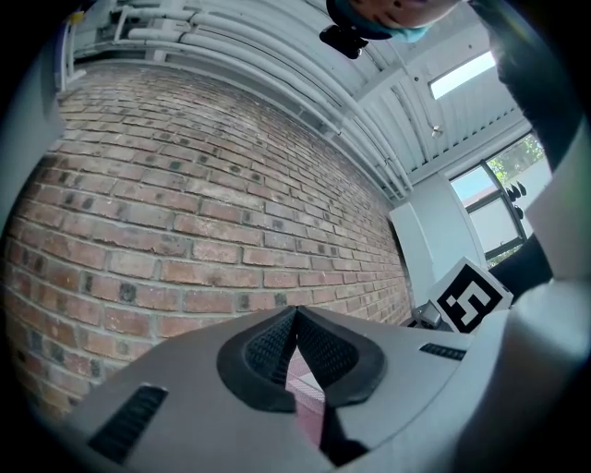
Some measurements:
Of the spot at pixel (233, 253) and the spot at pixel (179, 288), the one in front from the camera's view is the spot at pixel (179, 288).
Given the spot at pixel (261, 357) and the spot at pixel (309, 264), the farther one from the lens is the spot at pixel (309, 264).
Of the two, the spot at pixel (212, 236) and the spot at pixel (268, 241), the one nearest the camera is the spot at pixel (212, 236).
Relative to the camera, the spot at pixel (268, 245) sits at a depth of 40.6cm.
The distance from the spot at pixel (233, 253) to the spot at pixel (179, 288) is 14.9cm.
